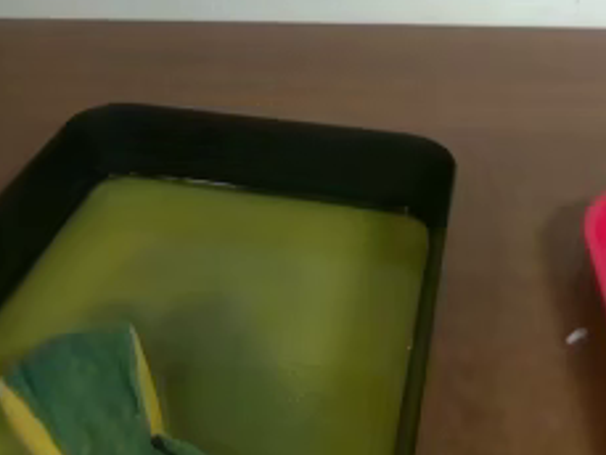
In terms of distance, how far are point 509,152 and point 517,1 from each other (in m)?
0.18

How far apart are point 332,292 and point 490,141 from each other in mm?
159

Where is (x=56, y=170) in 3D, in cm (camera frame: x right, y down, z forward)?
(-11.5, -2.7, 39.9)

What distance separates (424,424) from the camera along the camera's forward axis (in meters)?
0.32

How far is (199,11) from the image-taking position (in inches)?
24.19

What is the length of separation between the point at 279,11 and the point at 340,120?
0.15 metres

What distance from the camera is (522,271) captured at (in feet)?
1.28

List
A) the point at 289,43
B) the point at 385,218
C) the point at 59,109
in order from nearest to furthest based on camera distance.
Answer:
the point at 385,218 < the point at 59,109 < the point at 289,43

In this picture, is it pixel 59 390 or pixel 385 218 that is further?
pixel 385 218

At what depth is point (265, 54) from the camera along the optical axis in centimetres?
57.2

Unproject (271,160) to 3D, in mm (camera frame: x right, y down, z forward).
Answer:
(-16, -34, 422)

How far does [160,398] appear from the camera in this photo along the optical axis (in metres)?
0.33

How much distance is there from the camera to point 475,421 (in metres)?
0.32

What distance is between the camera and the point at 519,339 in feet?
1.17

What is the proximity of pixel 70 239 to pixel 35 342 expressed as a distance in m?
0.07

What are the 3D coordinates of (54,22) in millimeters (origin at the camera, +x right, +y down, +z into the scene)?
(-183, -151, 617)

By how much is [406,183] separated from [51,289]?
0.552 ft

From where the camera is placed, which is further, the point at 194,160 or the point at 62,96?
the point at 62,96

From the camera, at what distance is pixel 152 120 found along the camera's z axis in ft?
1.40

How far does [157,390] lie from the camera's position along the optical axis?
32.8 centimetres

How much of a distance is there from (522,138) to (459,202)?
7.5cm

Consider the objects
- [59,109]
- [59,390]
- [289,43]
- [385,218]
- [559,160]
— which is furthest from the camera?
[289,43]

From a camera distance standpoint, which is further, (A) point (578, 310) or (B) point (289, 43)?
(B) point (289, 43)
